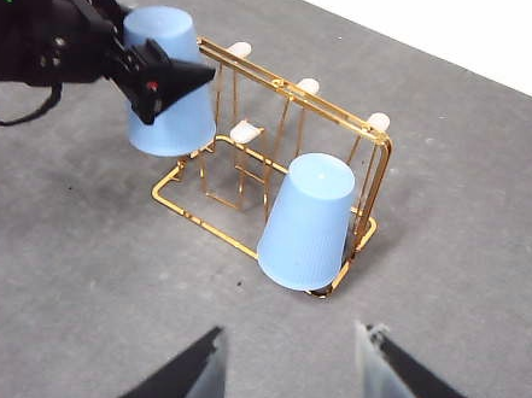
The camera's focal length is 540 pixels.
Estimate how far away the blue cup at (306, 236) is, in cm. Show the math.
Actual size ≈ 12.6 cm
Edges: (287, 287), (337, 158)
Size in pixels = √((337 − 287)² + (287 − 158)²) = 138 px
Distance from the camera = focal length × actual size / size in pixels = 540 × 12.6 / 138 = 49.3 cm
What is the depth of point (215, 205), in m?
0.599
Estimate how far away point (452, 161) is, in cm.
69.8
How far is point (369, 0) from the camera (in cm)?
83.7
